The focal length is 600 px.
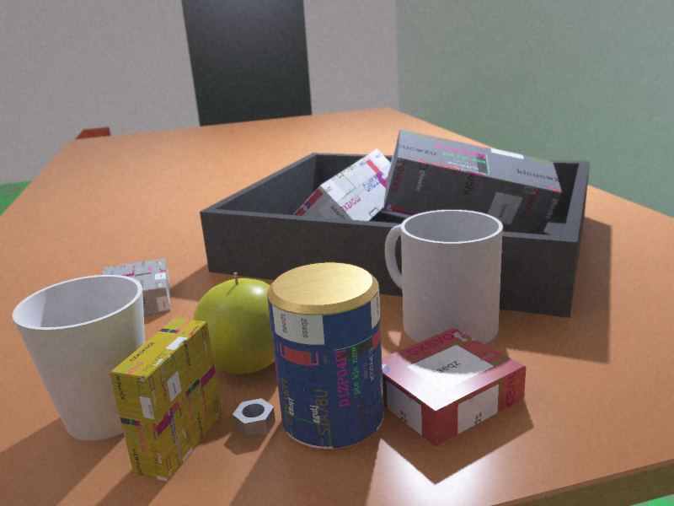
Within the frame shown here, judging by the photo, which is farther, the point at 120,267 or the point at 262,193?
the point at 262,193

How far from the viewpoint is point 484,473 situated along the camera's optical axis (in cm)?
37.6

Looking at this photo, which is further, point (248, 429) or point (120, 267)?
point (120, 267)

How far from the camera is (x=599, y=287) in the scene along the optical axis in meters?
0.604

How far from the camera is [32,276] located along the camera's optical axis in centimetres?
72.9

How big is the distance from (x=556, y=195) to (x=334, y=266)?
0.367 meters

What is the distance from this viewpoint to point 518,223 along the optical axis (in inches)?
27.81

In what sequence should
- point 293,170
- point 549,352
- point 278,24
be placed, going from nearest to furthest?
point 549,352, point 293,170, point 278,24

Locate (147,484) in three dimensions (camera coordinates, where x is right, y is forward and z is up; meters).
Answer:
(-0.123, 0.386, -0.149)

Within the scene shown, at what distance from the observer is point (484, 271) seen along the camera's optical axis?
0.492m

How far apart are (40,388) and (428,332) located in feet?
1.080

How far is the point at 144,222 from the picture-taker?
2.960 feet

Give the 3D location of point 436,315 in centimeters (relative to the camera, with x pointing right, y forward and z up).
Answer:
(8.4, 50.5, -5.3)

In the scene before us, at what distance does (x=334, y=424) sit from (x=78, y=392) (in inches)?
6.94

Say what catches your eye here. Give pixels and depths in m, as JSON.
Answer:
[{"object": "cup", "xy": [83, 346], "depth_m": 0.392}, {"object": "box", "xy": [450, 384], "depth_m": 0.418}, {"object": "can", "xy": [328, 354], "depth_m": 0.372}]

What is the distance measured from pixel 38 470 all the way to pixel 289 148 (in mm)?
1010

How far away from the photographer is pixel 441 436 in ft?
1.317

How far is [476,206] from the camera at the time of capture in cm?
69.8
